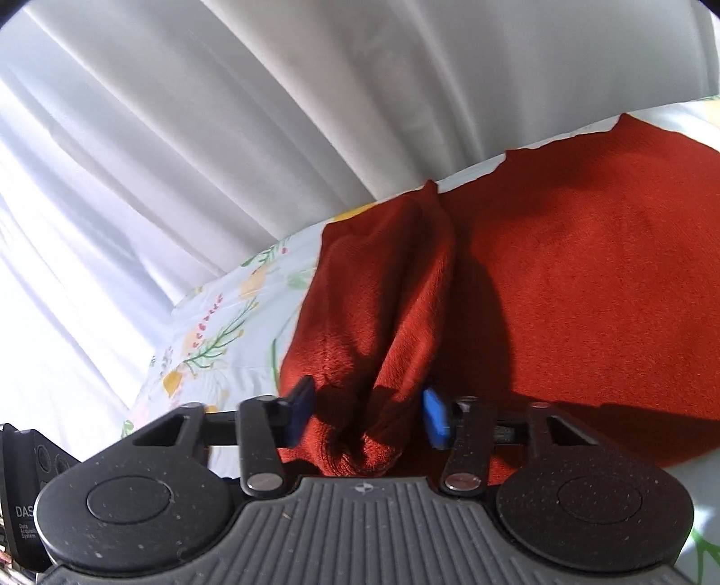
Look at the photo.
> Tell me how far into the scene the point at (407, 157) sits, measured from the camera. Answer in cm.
36.4
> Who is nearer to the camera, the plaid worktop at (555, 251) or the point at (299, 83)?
not found
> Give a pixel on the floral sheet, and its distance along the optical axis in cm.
(216, 324), 48.2 centimeters
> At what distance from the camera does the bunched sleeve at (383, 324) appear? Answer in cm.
17.1
